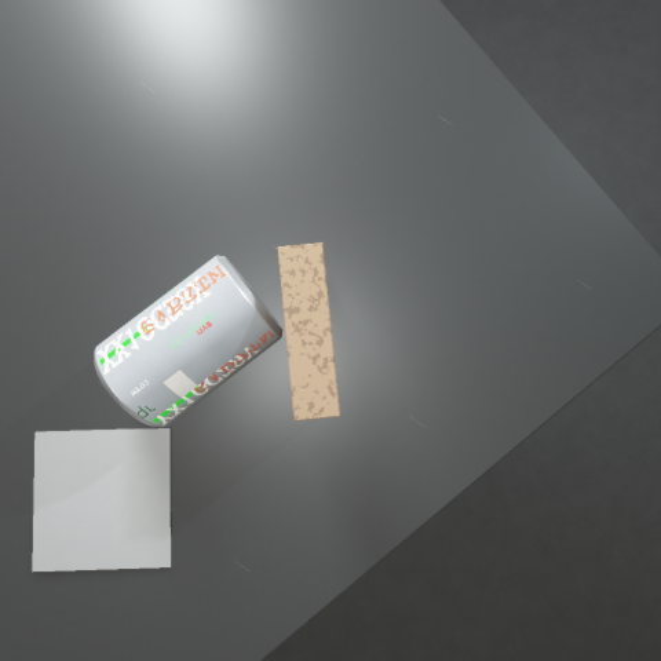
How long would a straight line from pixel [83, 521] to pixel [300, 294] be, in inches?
about 9.8 inches
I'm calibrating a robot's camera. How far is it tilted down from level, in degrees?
about 86°
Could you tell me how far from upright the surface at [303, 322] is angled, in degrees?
about 90°
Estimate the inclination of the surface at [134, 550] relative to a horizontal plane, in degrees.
about 0°
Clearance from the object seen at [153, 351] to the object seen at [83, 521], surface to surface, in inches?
about 0.7 inches
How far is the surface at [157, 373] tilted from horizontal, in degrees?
about 17°
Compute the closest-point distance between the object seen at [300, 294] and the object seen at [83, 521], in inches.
about 4.1 inches
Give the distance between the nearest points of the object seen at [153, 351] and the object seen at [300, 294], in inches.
about 0.2 inches
